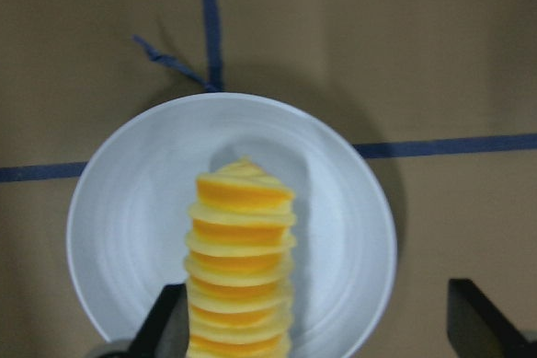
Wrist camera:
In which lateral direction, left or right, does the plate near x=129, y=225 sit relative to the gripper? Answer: left
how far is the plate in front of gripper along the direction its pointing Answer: 121 millimetres
